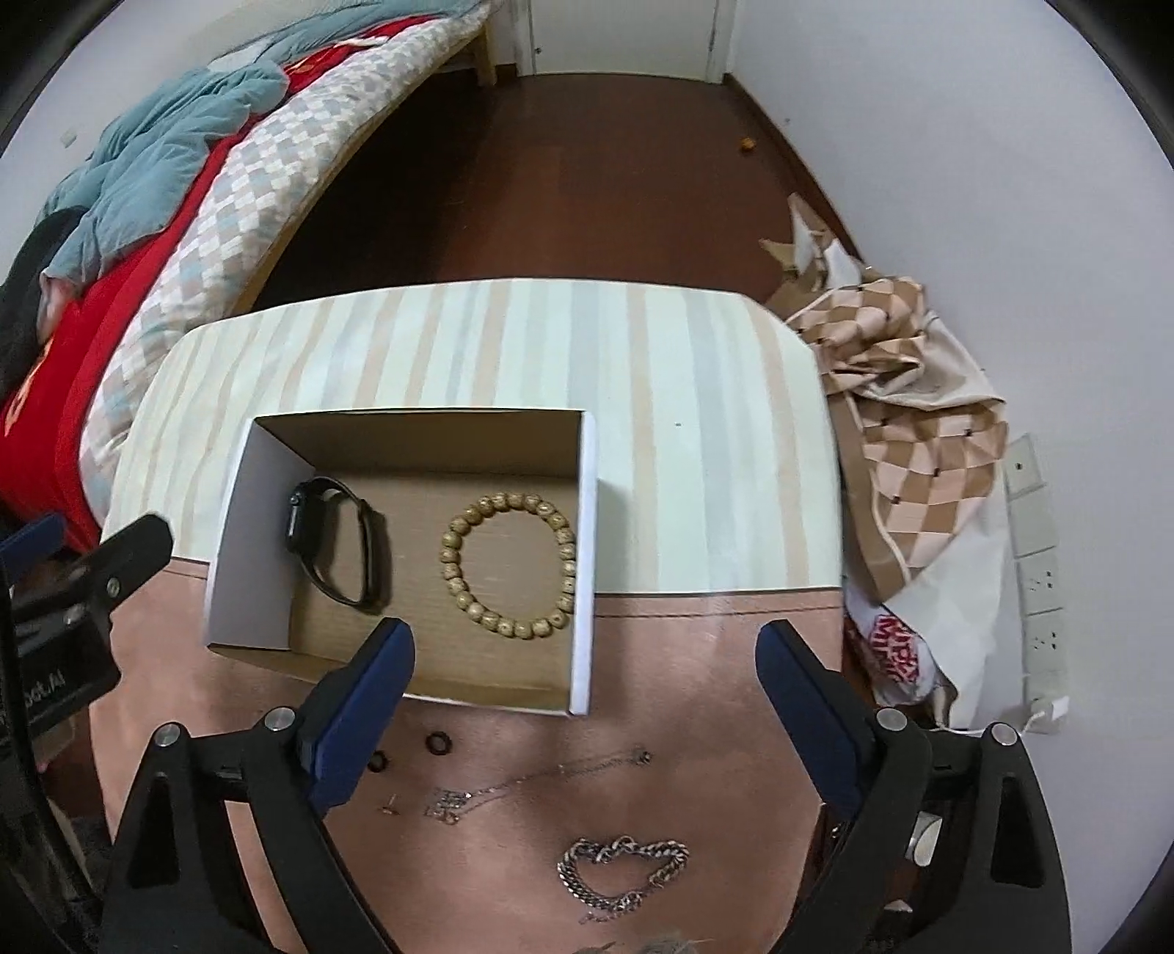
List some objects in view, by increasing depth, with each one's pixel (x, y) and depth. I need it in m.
- silver chain bracelet: [677, 853]; 0.183 m
- silver necklace: [447, 806]; 0.192 m
- black ring: [437, 743]; 0.202 m
- black smartwatch: [309, 501]; 0.220 m
- open cardboard box: [418, 470]; 0.244 m
- brown checkered bag: [920, 428]; 0.517 m

